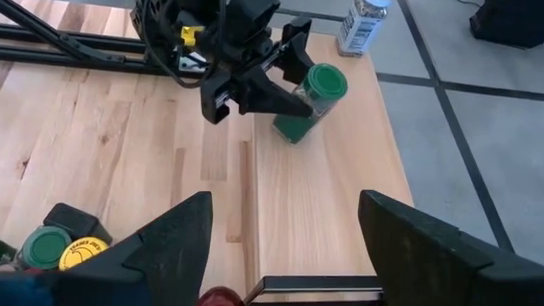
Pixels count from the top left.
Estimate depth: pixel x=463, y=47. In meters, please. 2.291
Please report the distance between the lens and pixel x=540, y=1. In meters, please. 2.123
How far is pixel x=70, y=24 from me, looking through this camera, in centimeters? 63.6
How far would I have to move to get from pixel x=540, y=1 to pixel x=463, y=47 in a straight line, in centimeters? 46.8
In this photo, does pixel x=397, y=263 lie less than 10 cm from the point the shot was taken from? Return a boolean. True
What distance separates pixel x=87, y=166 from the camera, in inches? 19.4
